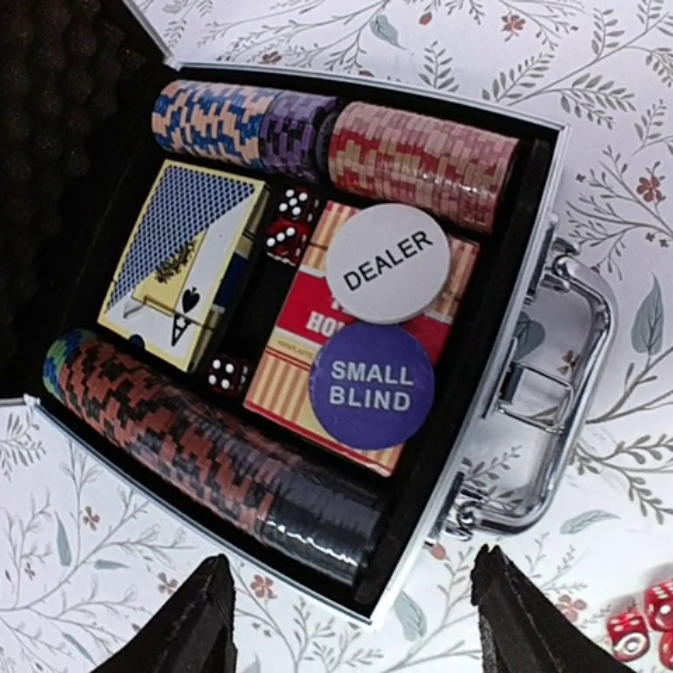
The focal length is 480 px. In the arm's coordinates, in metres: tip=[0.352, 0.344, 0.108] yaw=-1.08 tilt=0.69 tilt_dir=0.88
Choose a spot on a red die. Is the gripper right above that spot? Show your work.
Red die: at (668, 603)
Going straight down, the gripper lands at: (407, 521)
Error right in the image ≈ 0.100 m
Error up in the image ≈ -0.046 m
Image right, in the arm's axes = (cos(yaw), sin(yaw)) = (cos(-1.08), sin(-1.08)) = (0.471, -0.882)
Image up, in the arm's axes = (-sin(yaw), cos(yaw)) = (0.882, 0.471)
Move = error right × image right + error up × image up = 0.100 × (0.471, -0.882) + (-0.046) × (0.882, 0.471) = (0.007, -0.110) m
Target = tip + move = (0.352, 0.344) + (0.007, -0.110) = (0.359, 0.234) m
Length of the move = √(0.007² + (-0.110)²) = 0.110 m
Lined up (within 0.02 m)? 0.110 ≥ 0.02, so no
